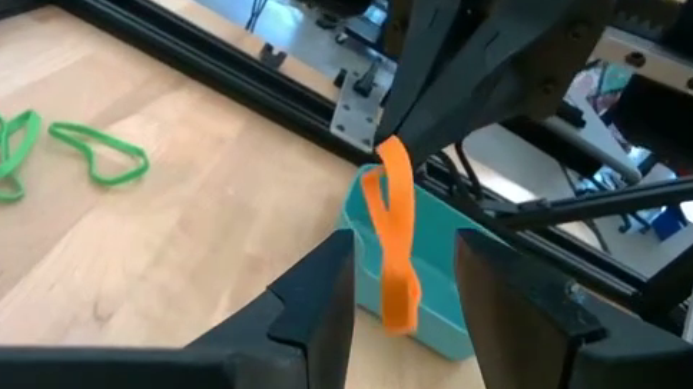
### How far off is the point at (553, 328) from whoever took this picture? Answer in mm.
The point at (553, 328) sits 63 millimeters from the camera.

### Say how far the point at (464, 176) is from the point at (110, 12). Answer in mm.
Taking depth into account, the point at (464, 176) and the point at (110, 12) are 397 millimeters apart.

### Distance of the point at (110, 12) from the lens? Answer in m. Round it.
Seen from the camera, the point at (110, 12) lies at a depth of 0.43 meters.

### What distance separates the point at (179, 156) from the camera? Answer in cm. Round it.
The distance from the camera to the point at (179, 156) is 36 centimeters.

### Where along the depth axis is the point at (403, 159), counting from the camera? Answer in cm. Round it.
The point at (403, 159) appears at a camera distance of 12 centimeters.

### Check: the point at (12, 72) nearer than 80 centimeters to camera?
Yep.

